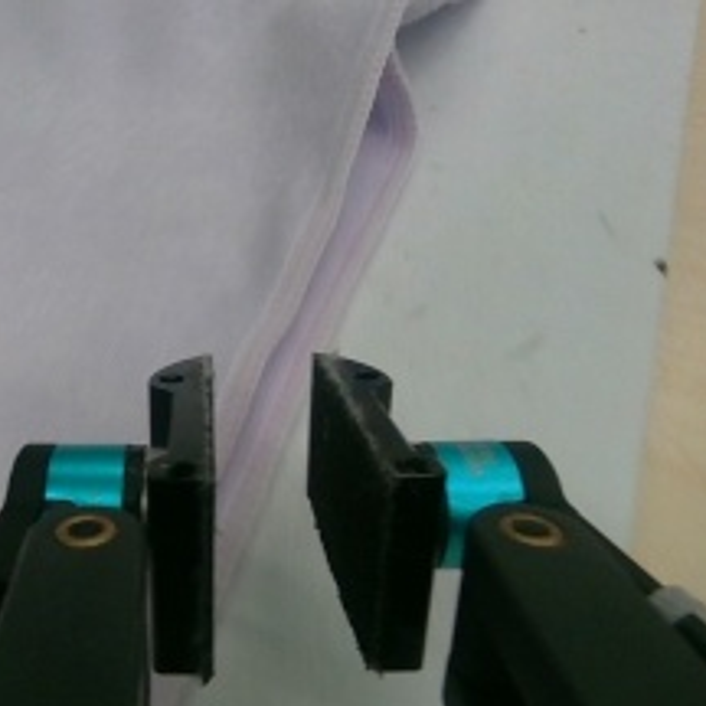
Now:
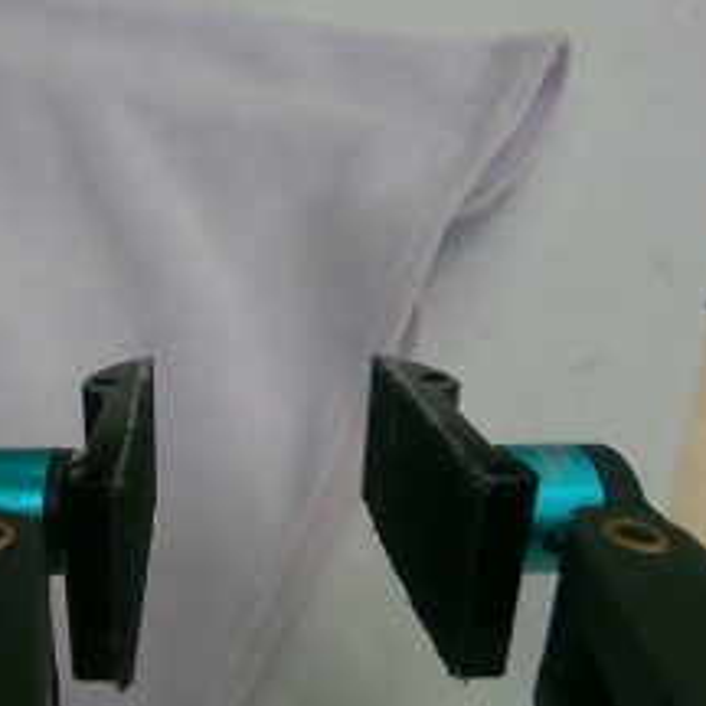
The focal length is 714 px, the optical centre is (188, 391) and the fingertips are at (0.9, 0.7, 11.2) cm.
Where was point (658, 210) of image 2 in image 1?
[595, 159]
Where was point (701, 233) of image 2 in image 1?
[643, 183]
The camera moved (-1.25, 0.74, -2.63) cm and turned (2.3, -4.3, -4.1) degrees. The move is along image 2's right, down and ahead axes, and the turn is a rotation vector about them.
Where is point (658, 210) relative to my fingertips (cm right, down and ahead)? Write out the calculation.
Same point in image 1: (595, 159)
Lens distortion: small
With the camera's turn undone = (595, 159) rotated by (-2.3, 4.3, 4.1) degrees = (679, 213)
Shift in x = 679 − 658 = 21 px
Pixels from centre = 679 − 188 = 491 px
Depth = (focal length × move right − pixels from centre × move ahead) ÷ shift = (714 × (-1.25) − 491 × (-2.63)) ÷ 21 = (-892.5 − (-1291.33)) ÷ 21 = 398.83 ÷ 21 = 19.0 cm
Right of the camera ≈ 12.7 cm
Down from the camera ≈ -4.9 cm
Offset = (right, down, depth) − fingertips = (12.7, -4.9, 19.0) − (0.9, 0.7, 11.2) = (11.8, -5.6, 7.8) cm
Between the fingers? no
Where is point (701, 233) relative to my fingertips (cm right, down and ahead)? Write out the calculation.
Same point in image 1: (643, 183)
Lens distortion: small
With the camera's turn undone = (643, 183) rotated by (-2.3, 4.3, 4.1) degrees = (731, 240)
Shift in x = 731 − 701 = 30 px
Pixels from centre = 731 − 188 = 543 px
Depth = (focal length × move right − pixels from centre × move ahead) ÷ shift = (714 × (-1.25) − 543 × (-2.63)) ÷ 30 = (-892.5 − (-1428.09)) ÷ 30 = 535.59 ÷ 30 = 17.9 cm
Right of the camera = (x − centre x) × depth ÷ focal length = (701 − 188) × 17.9 ÷ 714 = 12.9 cm
Down from the camera = (y − centre y) × depth ÷ focal length = (233 − 391) × 17.9 ÷ 714 = -4.0 cm
Offset = (right, down, depth) − fingertips = (12.9, -4.0, 17.9) − (0.9, 0.7, 11.2) = (12.0, -4.7, 6.7) cm
Between the fingers? no
